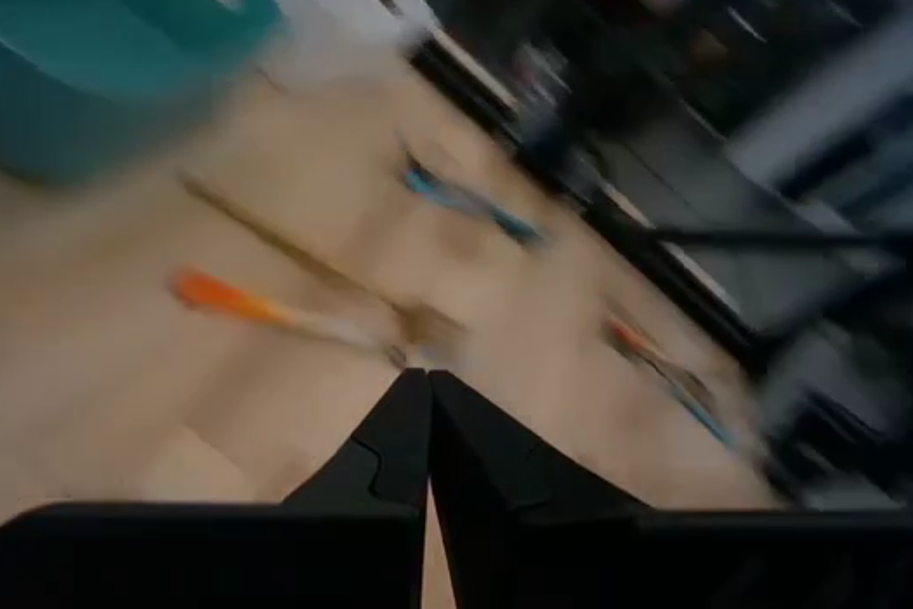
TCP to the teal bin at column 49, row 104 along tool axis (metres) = 0.152
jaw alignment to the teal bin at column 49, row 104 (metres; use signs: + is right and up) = [-0.151, 0.053]
